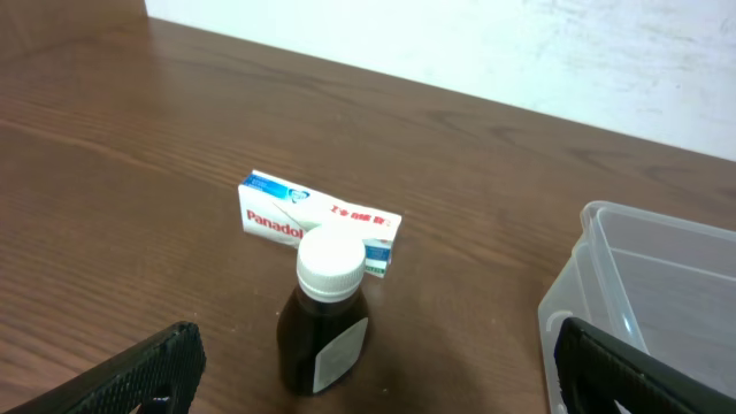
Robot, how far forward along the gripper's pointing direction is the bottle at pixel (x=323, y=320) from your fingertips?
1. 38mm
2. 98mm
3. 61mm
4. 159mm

3

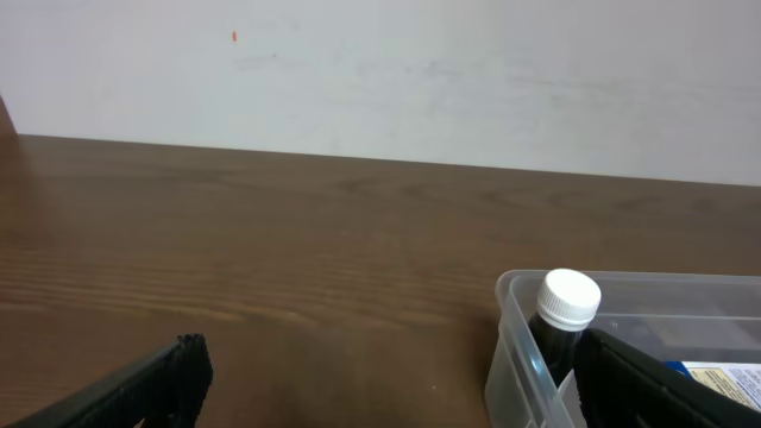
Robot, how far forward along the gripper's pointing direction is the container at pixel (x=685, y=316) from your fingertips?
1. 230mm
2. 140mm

2

